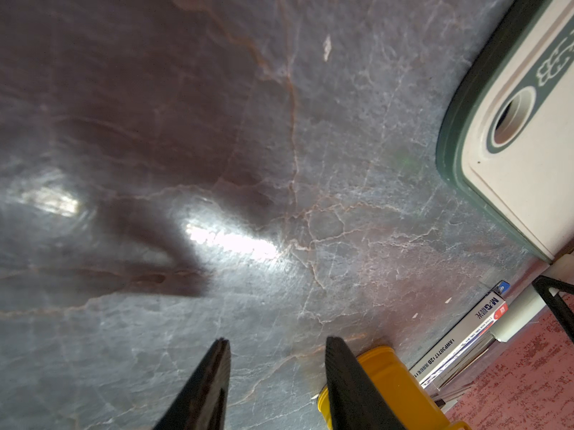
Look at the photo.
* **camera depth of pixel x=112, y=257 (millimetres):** 78
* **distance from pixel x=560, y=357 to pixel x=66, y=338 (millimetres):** 951
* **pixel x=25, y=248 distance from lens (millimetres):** 66
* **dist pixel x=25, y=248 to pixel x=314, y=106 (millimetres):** 97
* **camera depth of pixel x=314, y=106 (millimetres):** 84
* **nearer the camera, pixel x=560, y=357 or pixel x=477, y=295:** pixel x=477, y=295
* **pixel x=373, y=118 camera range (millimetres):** 98
